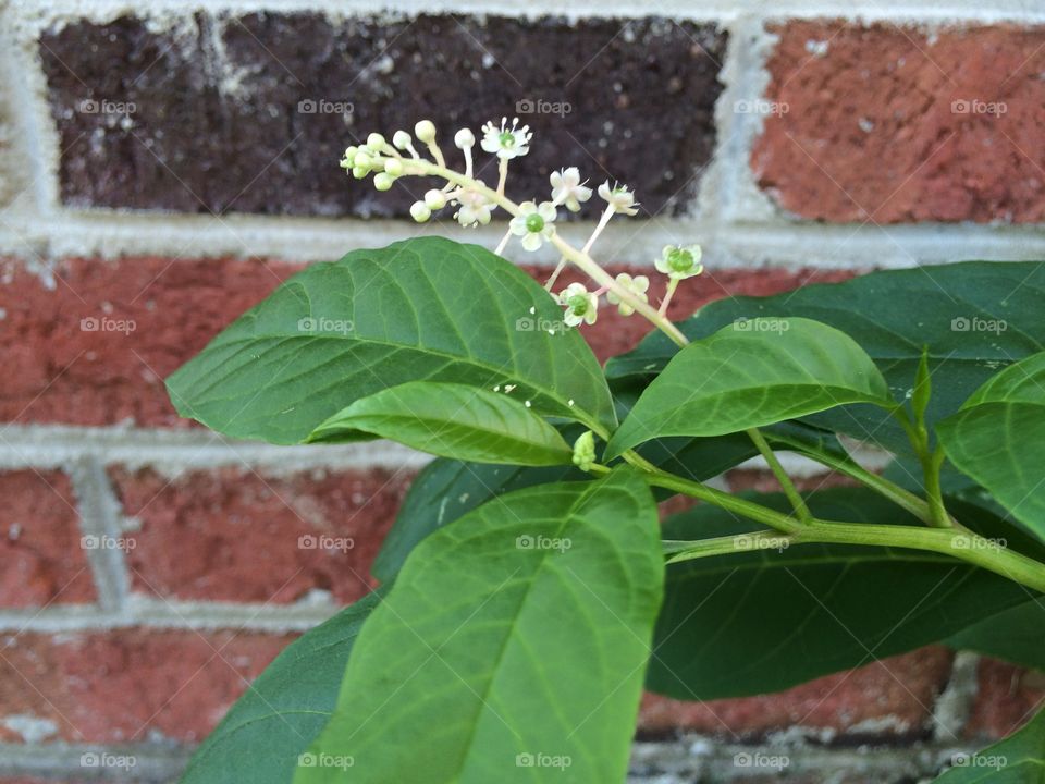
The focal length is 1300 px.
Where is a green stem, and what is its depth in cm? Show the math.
Location: (713, 495)
Edge pixels: (624, 456), (798, 528)
Span in the image = sqrt((798 - 624)^2 + (528 - 456)^2) = 188 px
Real span ≈ 3.8 cm
Distance = focal length * real span / span in the image = 1300 * 3.8 / 188 = 26.3 cm
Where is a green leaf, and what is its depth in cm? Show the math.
Location: (390, 342)
Edge pixels: (168, 381), (576, 332)
Span in the image = sqrt((576 - 168)^2 + (381 - 332)^2) = 411 px
Real span ≈ 8.7 cm
Distance = focal length * real span / span in the image = 1300 * 8.7 / 411 = 27.5 cm
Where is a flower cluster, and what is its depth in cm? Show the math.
Location: (524, 212)
Edge pixels: (370, 134), (674, 288)
Span in the image = sqrt((674 - 370)^2 + (288 - 134)^2) = 341 px
Real span ≈ 7.1 cm
Distance = focal length * real span / span in the image = 1300 * 7.1 / 341 = 27.1 cm
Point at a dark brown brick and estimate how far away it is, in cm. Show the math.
Location: (389, 78)
Edge pixels: (57, 117), (715, 95)
Span in the image = sqrt((715 - 57)^2 + (117 - 95)^2) = 658 px
Real span ≈ 19.0 cm
Distance = focal length * real span / span in the image = 1300 * 19.0 / 658 = 37.5 cm
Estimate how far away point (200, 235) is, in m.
0.39
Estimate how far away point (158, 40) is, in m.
0.37
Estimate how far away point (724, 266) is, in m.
0.39
